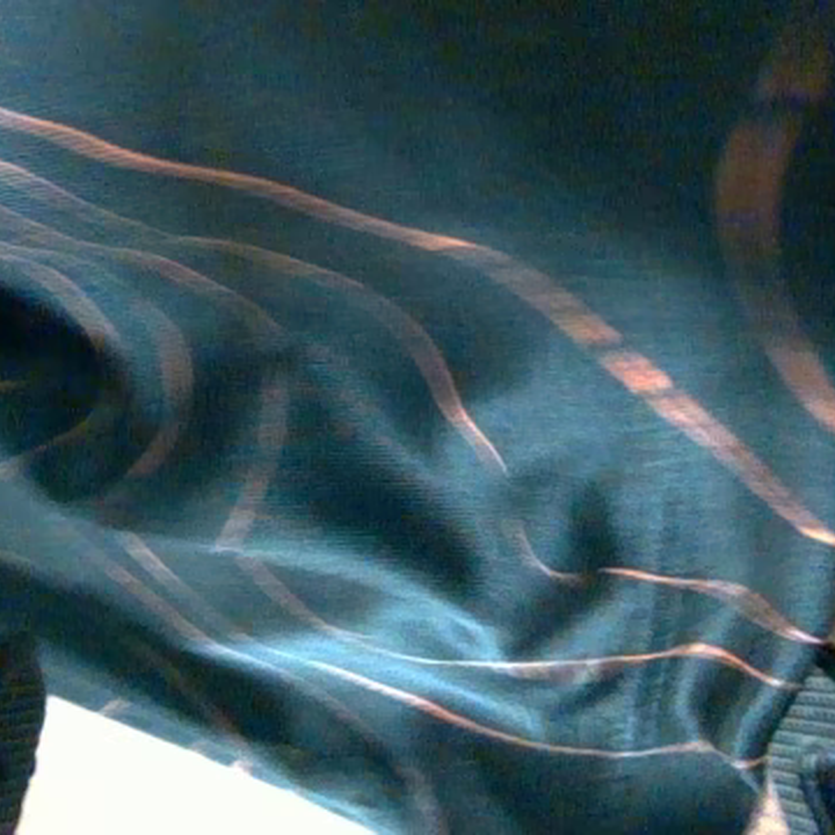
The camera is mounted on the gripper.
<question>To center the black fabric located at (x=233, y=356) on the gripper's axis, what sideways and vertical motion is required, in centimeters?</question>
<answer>To line the gripper up with the black fabric located at (x=233, y=356) in its own frame, it should move 1.9 centimeters left and 4.0 centimeters up.</answer>
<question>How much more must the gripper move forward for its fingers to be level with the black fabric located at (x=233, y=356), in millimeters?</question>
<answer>13 millimeters in the pointing direction.</answer>
